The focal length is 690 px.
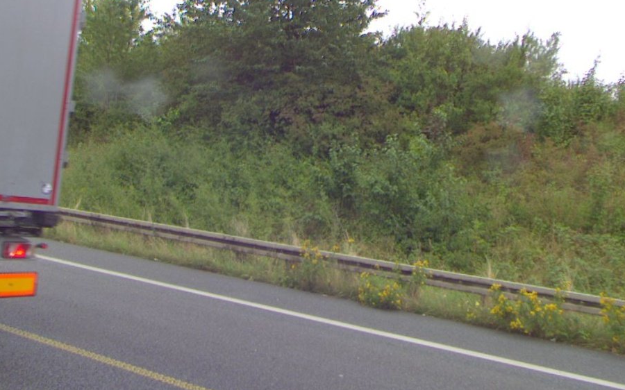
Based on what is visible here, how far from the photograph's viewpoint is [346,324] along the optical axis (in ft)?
31.8

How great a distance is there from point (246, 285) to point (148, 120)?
43.8 feet

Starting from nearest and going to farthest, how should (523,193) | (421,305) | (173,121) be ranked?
(421,305) < (523,193) < (173,121)

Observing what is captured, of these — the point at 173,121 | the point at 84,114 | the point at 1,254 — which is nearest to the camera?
the point at 1,254

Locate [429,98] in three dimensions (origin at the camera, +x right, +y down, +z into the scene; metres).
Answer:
(3.60, -2.91, 21.78)

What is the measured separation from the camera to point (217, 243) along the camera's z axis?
1494 centimetres

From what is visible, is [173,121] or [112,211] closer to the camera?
[112,211]

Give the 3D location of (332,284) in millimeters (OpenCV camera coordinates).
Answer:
(361, 1640, 13023)

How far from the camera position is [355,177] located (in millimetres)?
18797

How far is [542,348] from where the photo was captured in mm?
10115

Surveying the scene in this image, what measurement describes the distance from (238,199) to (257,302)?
886cm

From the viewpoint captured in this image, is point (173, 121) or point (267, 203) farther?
point (173, 121)

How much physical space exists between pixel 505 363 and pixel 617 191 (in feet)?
38.1

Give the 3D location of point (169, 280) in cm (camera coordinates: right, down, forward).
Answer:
(-247, 141, 1160)

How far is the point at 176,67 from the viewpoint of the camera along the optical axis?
990 inches

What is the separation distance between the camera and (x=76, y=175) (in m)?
5.97

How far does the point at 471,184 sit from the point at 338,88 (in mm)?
5379

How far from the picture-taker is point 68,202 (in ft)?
19.3

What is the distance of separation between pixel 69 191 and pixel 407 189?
14.6m

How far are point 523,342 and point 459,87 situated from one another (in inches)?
581

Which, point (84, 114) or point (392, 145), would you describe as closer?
point (84, 114)

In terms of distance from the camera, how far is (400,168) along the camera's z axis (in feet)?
57.5

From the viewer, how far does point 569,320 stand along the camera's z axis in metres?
11.2
